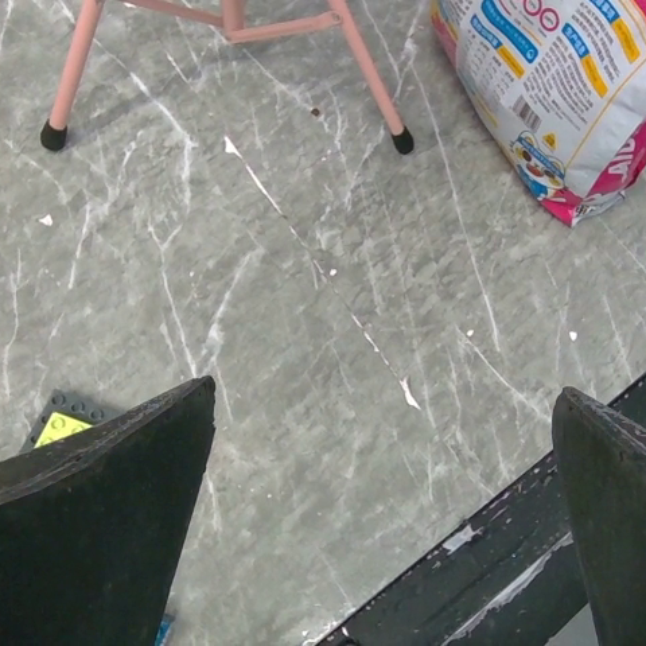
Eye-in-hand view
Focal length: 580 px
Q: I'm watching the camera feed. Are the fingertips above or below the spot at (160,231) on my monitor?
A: In the shot, the fingertips are below the spot at (160,231).
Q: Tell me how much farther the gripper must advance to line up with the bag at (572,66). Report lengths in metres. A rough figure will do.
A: Close to 0.37 meters.
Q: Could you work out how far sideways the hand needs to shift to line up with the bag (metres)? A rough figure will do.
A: 0.13 meters to the right to line up with the bag.
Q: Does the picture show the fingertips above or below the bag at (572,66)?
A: The fingertips appear below the bag at (572,66) in the picture.
